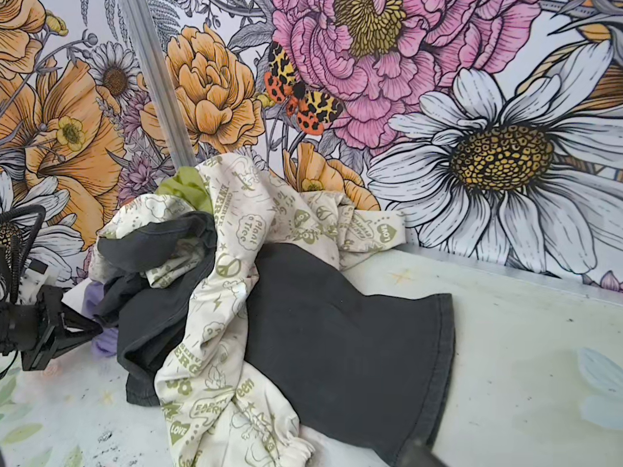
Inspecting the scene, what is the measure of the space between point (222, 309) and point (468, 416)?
25.3 centimetres

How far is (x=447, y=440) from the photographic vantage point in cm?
40.3

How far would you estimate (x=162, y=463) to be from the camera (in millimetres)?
394

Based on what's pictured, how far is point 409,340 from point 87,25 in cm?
75.4

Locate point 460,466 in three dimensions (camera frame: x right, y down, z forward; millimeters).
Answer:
(120, 187, 383)

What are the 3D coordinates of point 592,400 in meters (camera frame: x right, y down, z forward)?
(0.235, 0.138, 0.427)

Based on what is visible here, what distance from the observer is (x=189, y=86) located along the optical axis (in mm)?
809

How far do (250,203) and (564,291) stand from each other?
1.211ft

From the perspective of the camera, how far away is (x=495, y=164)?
553 millimetres

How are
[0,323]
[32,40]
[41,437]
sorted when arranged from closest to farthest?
[0,323] < [41,437] < [32,40]

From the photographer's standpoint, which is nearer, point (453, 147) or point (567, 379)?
point (567, 379)

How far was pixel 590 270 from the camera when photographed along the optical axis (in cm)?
55.9

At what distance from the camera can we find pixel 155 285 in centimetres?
49.1

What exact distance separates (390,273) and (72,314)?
0.453 m

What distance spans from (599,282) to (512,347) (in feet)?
0.507

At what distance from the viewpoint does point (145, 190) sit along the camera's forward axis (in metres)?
0.859

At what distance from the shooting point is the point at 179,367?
0.401m

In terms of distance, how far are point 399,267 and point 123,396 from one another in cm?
41.3

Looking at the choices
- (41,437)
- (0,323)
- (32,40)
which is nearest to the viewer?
(0,323)

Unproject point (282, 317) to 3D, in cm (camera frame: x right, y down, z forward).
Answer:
(-3.9, 9.8, 49.0)

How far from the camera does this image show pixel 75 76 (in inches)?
26.93

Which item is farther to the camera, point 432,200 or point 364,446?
point 432,200

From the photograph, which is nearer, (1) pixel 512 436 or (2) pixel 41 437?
(1) pixel 512 436
